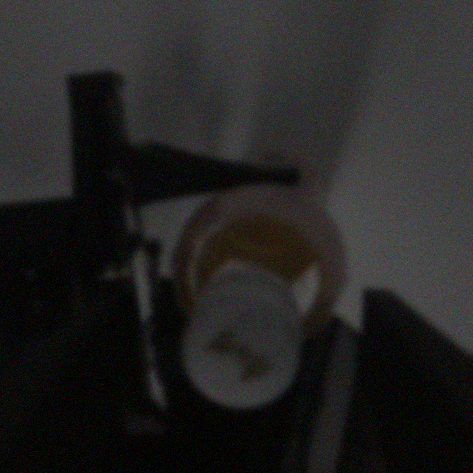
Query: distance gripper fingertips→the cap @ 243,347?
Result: 0.5 centimeters.
